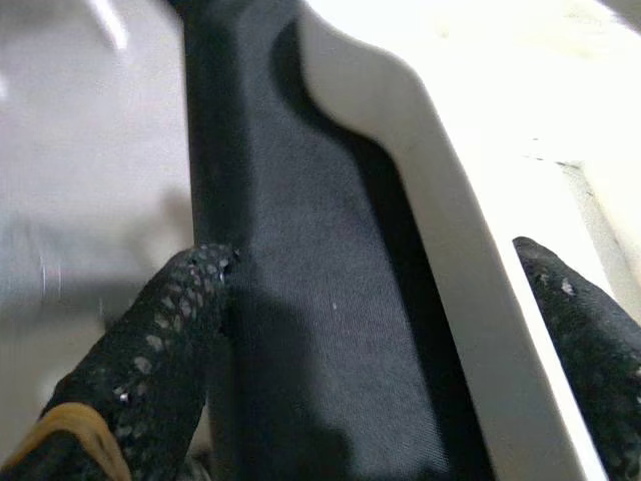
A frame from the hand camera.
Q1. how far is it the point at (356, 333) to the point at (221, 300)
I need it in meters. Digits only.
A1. 0.037

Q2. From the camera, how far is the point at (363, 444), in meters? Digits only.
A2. 0.099

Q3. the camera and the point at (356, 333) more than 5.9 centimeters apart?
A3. Yes

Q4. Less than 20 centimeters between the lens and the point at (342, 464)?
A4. Yes

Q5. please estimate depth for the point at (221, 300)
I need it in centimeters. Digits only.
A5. 9.3

